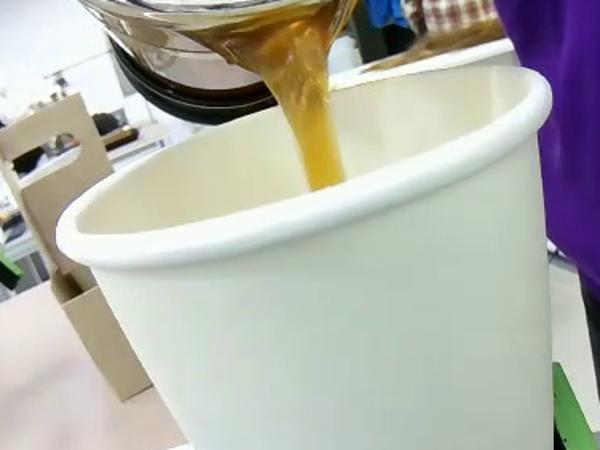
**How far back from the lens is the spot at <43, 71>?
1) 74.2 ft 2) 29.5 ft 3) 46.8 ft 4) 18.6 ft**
4

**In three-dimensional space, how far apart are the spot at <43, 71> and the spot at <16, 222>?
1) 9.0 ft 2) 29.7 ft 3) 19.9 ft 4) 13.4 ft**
4

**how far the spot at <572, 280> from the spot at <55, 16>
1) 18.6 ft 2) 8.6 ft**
1

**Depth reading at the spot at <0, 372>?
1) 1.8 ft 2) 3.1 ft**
1

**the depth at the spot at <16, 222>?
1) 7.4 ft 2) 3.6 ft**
1

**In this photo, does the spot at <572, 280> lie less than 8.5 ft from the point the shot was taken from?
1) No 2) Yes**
2

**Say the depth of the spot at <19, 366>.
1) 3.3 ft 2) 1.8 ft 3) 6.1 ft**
2

